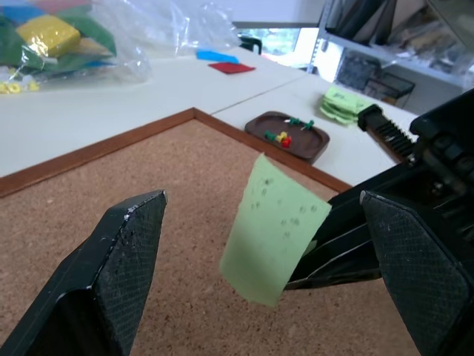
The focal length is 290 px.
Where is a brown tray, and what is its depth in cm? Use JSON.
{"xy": [308, 144], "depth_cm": 32.0}
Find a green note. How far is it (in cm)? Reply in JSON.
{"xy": [280, 215], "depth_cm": 10.5}
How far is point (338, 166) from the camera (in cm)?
31.6
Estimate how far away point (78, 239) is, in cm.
17.7
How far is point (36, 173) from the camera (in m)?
0.213
